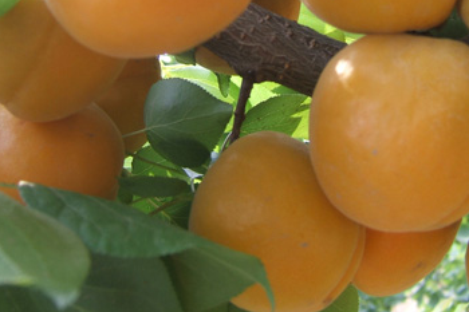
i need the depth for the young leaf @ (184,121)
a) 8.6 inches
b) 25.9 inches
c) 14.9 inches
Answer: c
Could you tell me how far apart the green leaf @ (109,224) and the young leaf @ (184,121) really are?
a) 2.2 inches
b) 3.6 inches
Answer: b
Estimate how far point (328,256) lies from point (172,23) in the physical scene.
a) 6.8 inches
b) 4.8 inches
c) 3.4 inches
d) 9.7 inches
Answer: c
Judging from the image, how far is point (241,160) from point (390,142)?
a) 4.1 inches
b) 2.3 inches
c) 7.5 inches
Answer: b
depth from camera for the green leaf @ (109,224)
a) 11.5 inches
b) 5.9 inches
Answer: a
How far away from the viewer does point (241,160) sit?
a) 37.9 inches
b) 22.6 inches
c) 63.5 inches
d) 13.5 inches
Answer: d
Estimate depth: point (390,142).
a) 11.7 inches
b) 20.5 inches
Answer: a
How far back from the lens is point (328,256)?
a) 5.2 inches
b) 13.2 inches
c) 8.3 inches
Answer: b
